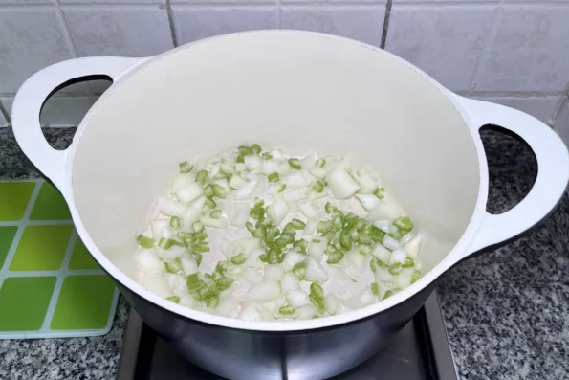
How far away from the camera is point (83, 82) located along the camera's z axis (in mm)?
776

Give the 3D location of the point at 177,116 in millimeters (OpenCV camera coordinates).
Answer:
(-155, -106, 734)

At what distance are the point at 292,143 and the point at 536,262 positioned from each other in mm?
408

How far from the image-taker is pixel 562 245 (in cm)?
76

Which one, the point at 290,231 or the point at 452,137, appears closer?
the point at 452,137

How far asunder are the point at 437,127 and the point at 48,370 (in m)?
0.58

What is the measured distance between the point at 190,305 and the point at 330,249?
21 centimetres

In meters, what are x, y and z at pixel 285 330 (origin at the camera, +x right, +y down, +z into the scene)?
(0.00, 0.11, 0.41)

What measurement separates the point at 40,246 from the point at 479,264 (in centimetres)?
66

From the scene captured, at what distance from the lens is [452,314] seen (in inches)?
27.4

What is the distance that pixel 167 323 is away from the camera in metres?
0.46

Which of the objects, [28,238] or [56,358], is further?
[28,238]

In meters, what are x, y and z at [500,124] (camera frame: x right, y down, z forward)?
(0.24, -0.07, 0.56)

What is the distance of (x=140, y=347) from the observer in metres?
0.65

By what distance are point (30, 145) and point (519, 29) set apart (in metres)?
0.65

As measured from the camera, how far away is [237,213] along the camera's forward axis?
769mm

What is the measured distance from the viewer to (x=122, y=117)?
0.65 meters

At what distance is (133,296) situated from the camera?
0.44 meters

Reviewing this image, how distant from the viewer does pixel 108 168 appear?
64cm

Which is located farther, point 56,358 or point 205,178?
point 205,178

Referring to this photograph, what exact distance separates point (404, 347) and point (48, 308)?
0.49m
